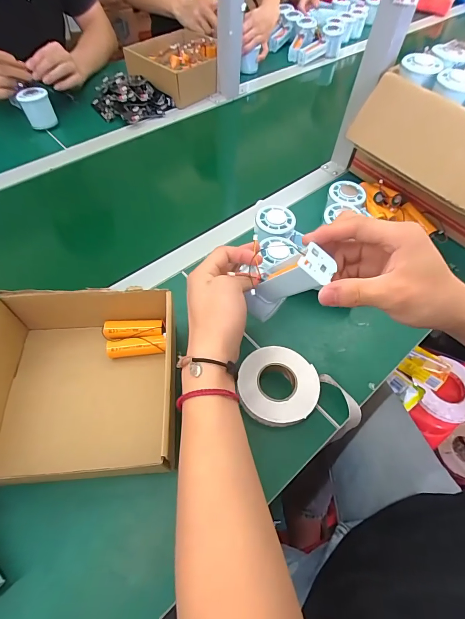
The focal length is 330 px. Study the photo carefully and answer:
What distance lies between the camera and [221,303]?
297 millimetres

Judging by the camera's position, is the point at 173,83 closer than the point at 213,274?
No

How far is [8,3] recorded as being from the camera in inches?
30.01

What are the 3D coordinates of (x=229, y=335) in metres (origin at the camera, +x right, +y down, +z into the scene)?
(-0.003, 0.023, 0.295)

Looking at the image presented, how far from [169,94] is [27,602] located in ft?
2.871

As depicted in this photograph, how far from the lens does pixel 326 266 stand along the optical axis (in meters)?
0.276

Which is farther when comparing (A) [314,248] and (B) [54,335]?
(B) [54,335]

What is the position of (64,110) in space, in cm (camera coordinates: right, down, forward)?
(-36.3, -43.1, 72.2)

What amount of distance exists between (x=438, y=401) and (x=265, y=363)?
0.518 meters

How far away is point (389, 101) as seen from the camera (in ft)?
1.619

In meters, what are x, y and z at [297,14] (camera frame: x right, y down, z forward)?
(0.193, -0.879, 0.996)

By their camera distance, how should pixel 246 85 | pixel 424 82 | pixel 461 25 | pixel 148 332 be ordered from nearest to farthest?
pixel 148 332
pixel 424 82
pixel 246 85
pixel 461 25

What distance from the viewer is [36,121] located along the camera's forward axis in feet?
2.240

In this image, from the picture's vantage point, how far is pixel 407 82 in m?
0.487

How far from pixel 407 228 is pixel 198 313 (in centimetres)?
18.4

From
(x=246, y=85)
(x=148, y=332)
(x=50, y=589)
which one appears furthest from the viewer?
(x=246, y=85)

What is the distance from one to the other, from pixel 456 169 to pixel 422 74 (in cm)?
15.2

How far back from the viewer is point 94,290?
0.383 m

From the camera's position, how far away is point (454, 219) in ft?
1.721

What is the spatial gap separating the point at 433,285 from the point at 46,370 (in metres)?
0.411

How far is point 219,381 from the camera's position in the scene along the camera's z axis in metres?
0.273

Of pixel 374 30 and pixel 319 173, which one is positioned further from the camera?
pixel 319 173

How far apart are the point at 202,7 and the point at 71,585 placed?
108.3cm
